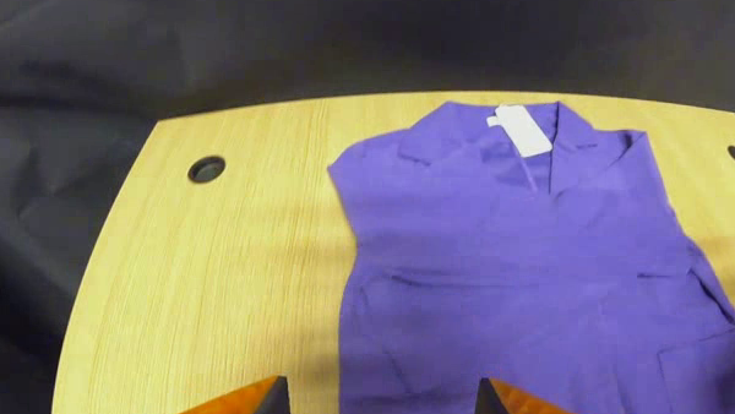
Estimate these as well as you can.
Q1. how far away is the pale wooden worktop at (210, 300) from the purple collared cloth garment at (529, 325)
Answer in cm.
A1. 33.0 centimetres

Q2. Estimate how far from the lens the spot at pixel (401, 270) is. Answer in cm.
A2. 38.6 centimetres

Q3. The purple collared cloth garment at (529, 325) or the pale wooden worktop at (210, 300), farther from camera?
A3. the pale wooden worktop

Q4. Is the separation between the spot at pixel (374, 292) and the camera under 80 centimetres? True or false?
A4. true

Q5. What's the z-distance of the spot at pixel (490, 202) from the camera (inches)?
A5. 17.2 inches

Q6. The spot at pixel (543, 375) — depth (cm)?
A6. 29.2 centimetres

